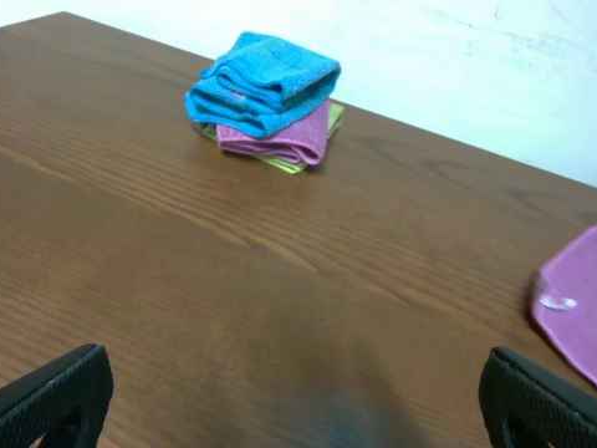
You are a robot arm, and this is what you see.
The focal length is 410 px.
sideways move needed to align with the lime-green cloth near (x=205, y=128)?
Approximately 93 mm to the left.
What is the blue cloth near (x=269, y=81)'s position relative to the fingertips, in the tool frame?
The move is 22 mm to the left, 26 mm up and 333 mm forward.
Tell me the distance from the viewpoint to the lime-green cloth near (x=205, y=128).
The depth is 430 mm.
